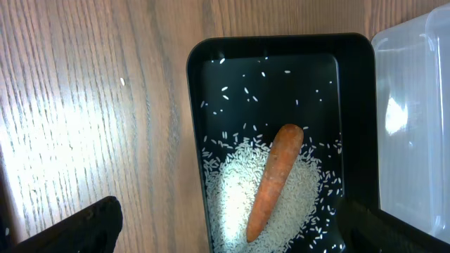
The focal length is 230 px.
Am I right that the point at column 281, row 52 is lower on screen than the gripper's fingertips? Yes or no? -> No.
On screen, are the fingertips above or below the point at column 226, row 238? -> Above.
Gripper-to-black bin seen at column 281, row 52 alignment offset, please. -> 6 centimetres to the right, 4 centimetres up.
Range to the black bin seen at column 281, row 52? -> 24 centimetres.
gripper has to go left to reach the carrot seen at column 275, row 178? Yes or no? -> No.
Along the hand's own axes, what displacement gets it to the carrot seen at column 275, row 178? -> 5 centimetres to the right, 7 centimetres down, 11 centimetres forward.
